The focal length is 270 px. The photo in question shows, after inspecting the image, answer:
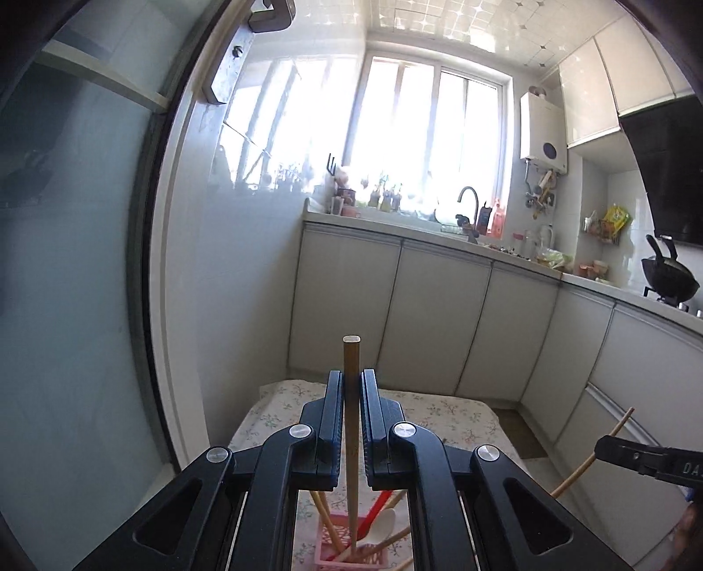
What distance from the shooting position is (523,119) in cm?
122.4

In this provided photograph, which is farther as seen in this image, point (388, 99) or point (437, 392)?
point (388, 99)

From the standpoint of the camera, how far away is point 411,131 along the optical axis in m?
1.519

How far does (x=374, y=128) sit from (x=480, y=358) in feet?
5.121

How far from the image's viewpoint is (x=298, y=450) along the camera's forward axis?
75mm

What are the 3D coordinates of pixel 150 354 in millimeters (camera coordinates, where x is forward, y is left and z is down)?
(188, 179, 41)

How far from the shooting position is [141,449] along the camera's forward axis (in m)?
0.185

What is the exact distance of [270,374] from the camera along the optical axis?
995mm

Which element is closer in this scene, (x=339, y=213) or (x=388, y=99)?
(x=339, y=213)

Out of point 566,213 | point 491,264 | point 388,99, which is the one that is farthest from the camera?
point 388,99

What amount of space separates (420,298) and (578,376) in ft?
2.553

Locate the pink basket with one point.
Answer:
(352, 554)

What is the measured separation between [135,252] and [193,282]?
83 millimetres

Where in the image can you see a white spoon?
(381, 529)

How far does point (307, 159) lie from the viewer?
0.913 metres

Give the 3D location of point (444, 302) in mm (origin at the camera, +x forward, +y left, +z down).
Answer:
(1094, -385, -23)

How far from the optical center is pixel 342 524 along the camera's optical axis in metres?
0.244

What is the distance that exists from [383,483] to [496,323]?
1.212 meters

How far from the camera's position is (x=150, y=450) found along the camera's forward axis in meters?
0.200

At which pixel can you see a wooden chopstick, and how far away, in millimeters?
(352,422), 125 millimeters
